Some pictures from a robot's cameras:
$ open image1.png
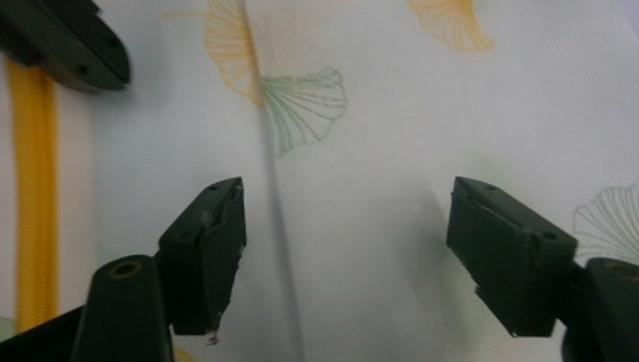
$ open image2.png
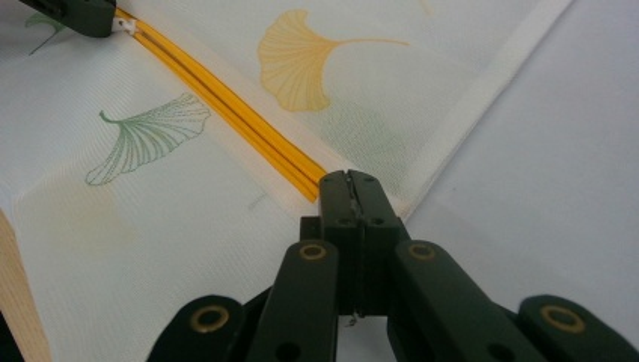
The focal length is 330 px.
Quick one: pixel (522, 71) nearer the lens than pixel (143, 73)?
Yep.
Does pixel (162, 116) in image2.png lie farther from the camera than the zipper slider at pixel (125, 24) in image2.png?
Nope.
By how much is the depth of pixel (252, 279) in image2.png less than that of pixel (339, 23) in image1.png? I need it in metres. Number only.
0.037
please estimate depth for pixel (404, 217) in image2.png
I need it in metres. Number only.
0.104
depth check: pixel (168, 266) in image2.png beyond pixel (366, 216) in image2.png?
Yep.
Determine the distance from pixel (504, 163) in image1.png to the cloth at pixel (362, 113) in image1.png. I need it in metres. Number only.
0.056
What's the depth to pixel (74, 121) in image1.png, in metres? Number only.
0.108
